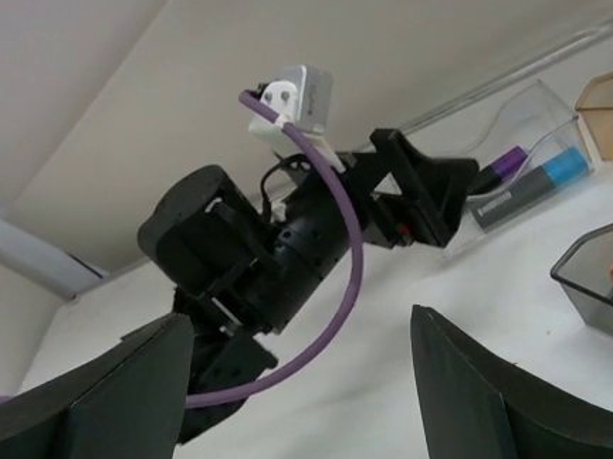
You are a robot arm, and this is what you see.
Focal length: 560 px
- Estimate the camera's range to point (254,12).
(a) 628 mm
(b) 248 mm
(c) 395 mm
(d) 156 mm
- (a)
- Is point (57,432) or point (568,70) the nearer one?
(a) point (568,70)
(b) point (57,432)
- (b)
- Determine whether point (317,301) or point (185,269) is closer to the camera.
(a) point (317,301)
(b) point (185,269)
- (b)
